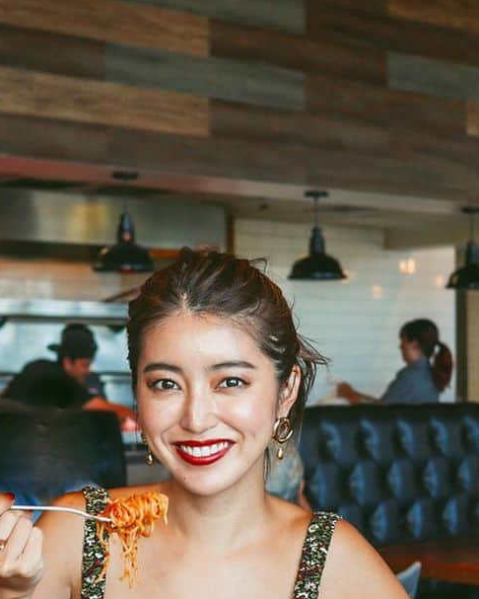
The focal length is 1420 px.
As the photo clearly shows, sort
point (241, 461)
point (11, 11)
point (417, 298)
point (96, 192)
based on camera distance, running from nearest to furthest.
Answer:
point (241, 461) < point (11, 11) < point (96, 192) < point (417, 298)

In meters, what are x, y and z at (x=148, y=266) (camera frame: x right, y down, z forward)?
(-0.47, -0.17, 7.34)

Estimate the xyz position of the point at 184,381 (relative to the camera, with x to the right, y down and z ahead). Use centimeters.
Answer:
(-7, 11, 188)

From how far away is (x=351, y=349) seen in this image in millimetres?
11804

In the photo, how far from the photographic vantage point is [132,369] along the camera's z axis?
200cm

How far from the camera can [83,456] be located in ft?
14.9

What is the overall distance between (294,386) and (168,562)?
329 millimetres

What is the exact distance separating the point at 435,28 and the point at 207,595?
5774 mm

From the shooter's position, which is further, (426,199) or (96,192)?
(96,192)

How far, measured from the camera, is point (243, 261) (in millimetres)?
2009

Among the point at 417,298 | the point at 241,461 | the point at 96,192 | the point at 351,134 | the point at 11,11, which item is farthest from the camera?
the point at 417,298

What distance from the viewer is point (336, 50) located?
6841 mm

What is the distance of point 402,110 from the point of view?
23.4 feet

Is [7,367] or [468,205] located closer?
[468,205]

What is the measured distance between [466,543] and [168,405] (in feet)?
9.92

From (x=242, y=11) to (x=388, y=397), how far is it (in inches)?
100

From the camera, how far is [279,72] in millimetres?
6581

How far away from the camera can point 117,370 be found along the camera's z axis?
9.93 m

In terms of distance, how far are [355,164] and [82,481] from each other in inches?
117

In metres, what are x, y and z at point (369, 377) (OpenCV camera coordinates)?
(1.09, 0.65, 11.84)

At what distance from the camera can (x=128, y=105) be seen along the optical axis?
19.9 ft

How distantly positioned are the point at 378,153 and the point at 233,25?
1.04m

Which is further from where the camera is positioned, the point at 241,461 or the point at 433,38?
the point at 433,38
